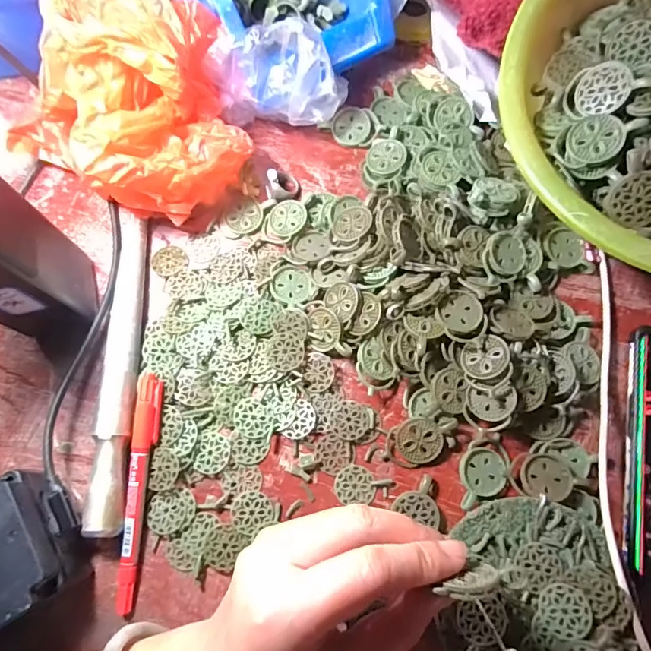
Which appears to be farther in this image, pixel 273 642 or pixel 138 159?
pixel 138 159

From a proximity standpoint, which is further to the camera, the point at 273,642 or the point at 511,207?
the point at 511,207

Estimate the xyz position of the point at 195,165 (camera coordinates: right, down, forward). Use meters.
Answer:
(-0.084, -0.103, 0.300)

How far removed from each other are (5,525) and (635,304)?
1.368 feet

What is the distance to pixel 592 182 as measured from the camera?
0.279 m

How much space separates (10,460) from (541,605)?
1.099 feet

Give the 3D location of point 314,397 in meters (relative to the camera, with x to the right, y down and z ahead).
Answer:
(-0.007, 0.049, 0.303)

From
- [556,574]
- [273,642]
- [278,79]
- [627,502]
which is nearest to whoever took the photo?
[273,642]

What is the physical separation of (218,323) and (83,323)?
8.8 cm

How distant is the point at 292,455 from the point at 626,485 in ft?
0.695

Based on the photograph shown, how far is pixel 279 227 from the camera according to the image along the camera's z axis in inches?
13.34

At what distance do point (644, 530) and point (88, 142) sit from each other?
40.5 cm

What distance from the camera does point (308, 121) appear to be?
344mm

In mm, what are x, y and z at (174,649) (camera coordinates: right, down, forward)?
(-73, 156, 213)

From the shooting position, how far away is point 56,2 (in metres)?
0.295

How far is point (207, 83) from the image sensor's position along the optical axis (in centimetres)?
33.8

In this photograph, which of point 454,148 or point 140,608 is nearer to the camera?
point 140,608

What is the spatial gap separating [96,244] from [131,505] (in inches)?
7.59

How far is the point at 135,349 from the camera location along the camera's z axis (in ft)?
0.993

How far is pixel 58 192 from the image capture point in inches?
14.24

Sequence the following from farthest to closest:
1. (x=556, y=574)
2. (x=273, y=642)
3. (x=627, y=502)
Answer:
(x=627, y=502), (x=556, y=574), (x=273, y=642)

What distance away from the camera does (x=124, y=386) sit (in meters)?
0.293

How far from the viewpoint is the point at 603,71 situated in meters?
0.269
